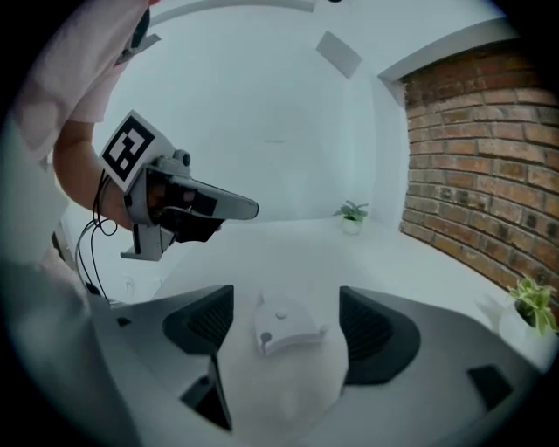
Query: Given 500mm, is the spot at pixel (274, 281) nearer the camera than that?
Result: yes
Query: Distance of the spot at pixel (205, 120) relative to the spot at pixel (244, 252) (millimeters)?
Result: 542mm
Query: Let me know the depth of the spot at pixel (185, 286). (Unit: millimeters)
Result: 186mm
Query: Find the distance between the spot at pixel (244, 252) and the camera. (Unit: millimeters)
Result: 294mm
Query: Tell me the distance from the viewpoint to the spot at pixel (353, 199). (Unit: millimeters)
Result: 573mm
Query: From this vantage point, how far off is the spot at pixel (294, 117) (millimeters)?
Result: 463mm
